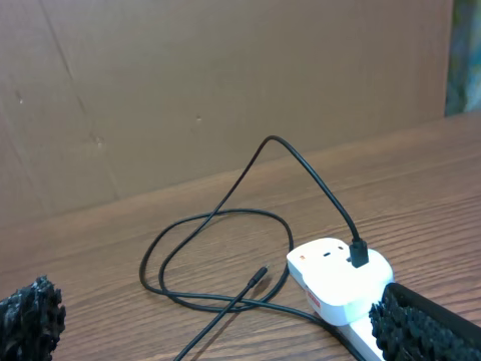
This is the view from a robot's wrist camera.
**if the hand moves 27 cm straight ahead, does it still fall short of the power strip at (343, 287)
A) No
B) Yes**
A

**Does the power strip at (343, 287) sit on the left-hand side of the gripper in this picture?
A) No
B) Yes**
A

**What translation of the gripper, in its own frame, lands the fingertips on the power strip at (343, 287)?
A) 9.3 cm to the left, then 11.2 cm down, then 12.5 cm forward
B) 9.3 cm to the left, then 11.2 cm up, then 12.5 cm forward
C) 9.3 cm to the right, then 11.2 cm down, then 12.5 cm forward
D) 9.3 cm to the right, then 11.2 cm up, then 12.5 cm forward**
C

